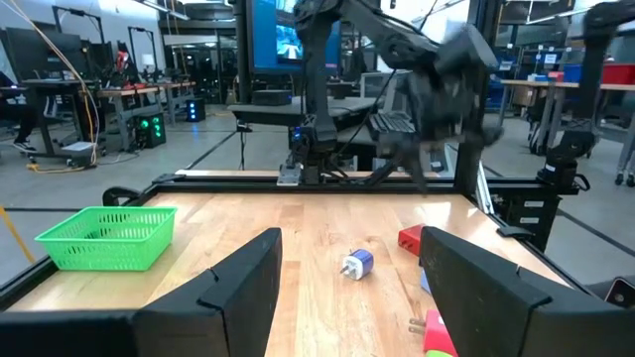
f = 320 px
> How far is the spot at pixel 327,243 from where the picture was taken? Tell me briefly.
From the lens, the spot at pixel 327,243 is about 544 millimeters away.
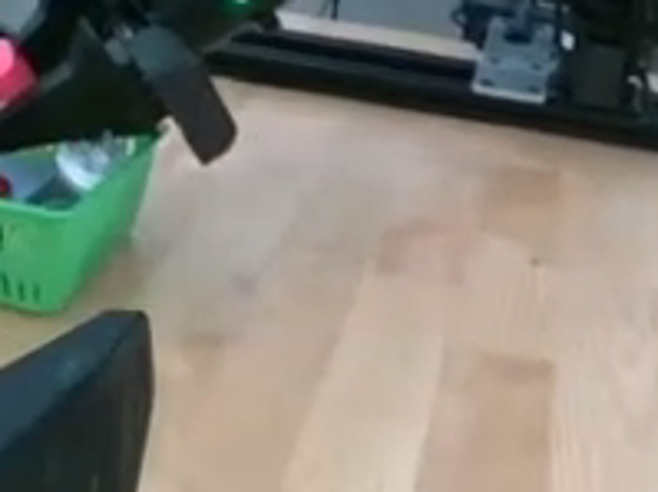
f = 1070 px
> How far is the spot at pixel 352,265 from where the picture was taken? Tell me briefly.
From the lens, the spot at pixel 352,265 is about 538 millimeters away.
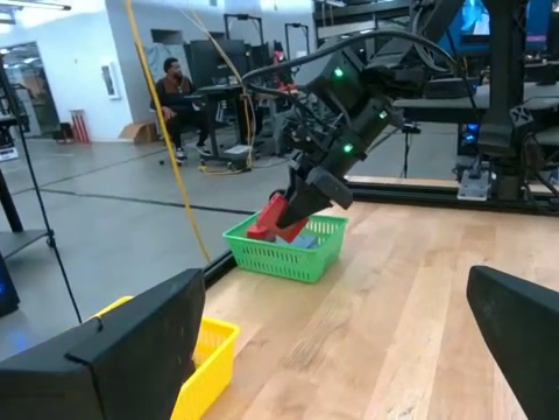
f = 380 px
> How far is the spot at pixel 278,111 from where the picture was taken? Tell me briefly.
From the lens, the spot at pixel 278,111 is about 5198 millimeters away.
